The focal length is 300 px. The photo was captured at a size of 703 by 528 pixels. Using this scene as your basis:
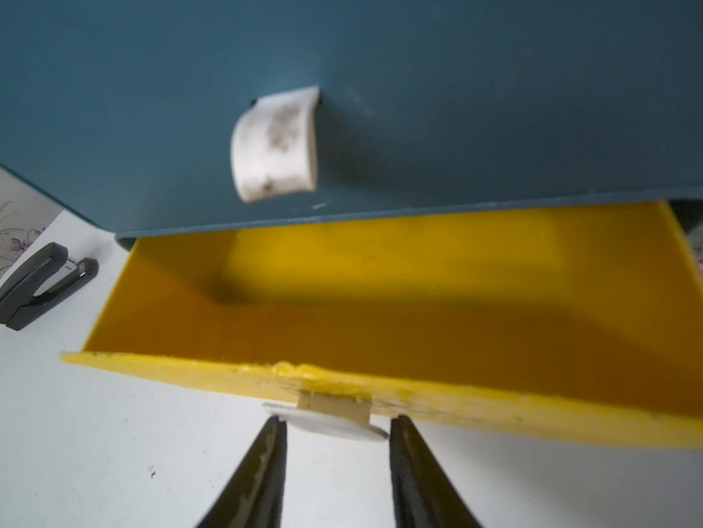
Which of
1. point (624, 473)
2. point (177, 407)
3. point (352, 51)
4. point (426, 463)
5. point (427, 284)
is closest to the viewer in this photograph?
point (352, 51)

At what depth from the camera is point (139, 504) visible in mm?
201

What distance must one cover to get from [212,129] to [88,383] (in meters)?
0.31

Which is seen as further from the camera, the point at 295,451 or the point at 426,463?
the point at 295,451

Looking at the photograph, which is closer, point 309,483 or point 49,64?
point 49,64

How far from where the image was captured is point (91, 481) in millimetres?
215

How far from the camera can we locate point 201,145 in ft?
0.23

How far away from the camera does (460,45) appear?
49mm

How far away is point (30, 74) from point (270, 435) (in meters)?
0.10

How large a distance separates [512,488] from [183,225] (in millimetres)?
206

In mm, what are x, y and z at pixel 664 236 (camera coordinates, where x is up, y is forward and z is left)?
(7, 93, -91)

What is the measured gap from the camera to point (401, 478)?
0.08 m

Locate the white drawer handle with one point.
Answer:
(332,423)

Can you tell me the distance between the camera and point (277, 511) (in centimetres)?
8.4

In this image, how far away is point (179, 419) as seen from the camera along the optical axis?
0.22m

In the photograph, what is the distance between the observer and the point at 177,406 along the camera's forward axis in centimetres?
22.9

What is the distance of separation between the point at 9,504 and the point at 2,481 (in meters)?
0.02

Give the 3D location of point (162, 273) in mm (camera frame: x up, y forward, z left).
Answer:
(-4, 138, 93)
